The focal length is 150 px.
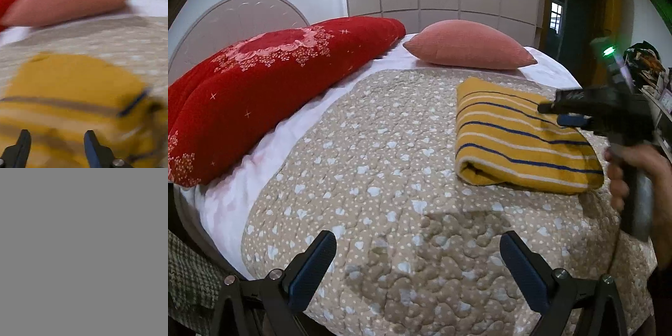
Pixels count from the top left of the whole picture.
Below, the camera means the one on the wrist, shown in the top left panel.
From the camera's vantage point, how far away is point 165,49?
0.268 meters

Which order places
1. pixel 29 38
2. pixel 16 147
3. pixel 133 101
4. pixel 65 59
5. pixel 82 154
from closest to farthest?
pixel 16 147, pixel 82 154, pixel 133 101, pixel 65 59, pixel 29 38

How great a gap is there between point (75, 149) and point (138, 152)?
0.060 meters

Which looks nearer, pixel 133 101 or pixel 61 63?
pixel 133 101

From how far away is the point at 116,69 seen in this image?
7.40 inches

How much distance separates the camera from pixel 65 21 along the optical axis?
0.437m

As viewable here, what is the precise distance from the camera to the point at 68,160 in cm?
12.0

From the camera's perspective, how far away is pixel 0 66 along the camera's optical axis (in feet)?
1.244

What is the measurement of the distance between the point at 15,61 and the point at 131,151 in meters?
0.364

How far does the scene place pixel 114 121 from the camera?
0.134 meters

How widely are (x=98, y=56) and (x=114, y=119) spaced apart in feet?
0.618

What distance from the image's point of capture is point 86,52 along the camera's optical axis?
1.050ft

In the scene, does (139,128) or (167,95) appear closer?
(139,128)

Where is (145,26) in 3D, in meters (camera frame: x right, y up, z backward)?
(0.158, 0.143, -0.335)

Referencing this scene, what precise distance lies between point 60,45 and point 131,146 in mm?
305

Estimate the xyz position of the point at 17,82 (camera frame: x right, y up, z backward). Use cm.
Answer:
(-9.9, 0.3, -20.9)

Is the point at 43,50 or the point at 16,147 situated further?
the point at 43,50

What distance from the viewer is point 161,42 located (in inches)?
11.13

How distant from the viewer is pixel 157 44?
284 millimetres

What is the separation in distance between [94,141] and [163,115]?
0.096 meters

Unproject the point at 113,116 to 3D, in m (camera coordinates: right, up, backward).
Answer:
(0.029, -0.030, -0.137)

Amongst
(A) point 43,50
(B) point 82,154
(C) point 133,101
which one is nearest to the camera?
(B) point 82,154

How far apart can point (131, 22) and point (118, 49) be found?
0.128m
